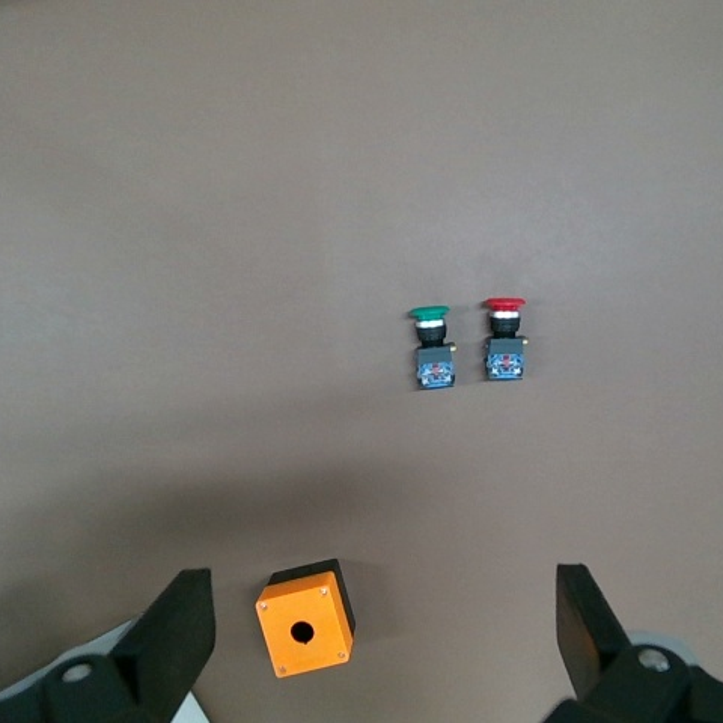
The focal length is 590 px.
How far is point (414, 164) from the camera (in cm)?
56.5
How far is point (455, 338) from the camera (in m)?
0.582
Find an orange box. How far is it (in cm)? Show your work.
Pixel: (305, 613)
Edge pixels: (292, 568), (320, 668)
Span in the image = √((320 - 292)² + (668 - 568)²) = 104 px
True span ≈ 9.9 cm
Distance from the camera = focal length × true span / span in the image = 590 × 9.9 / 104 = 56.2 cm
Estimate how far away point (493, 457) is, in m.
0.593
